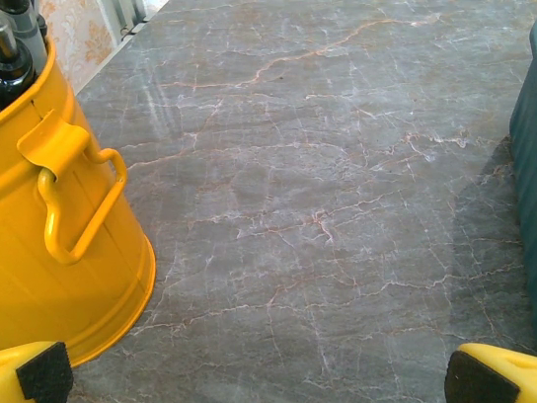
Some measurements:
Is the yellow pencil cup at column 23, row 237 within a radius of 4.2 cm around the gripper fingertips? no
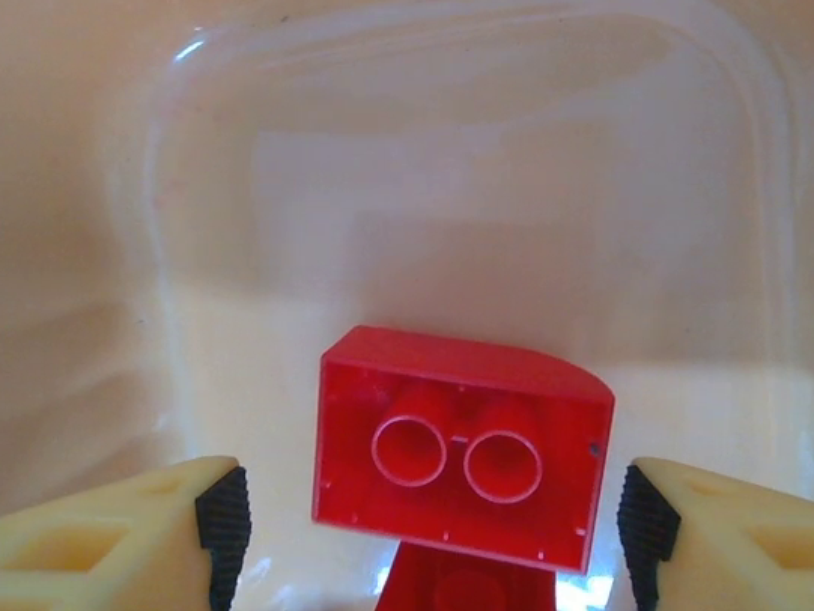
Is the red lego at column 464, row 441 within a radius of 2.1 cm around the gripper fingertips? yes
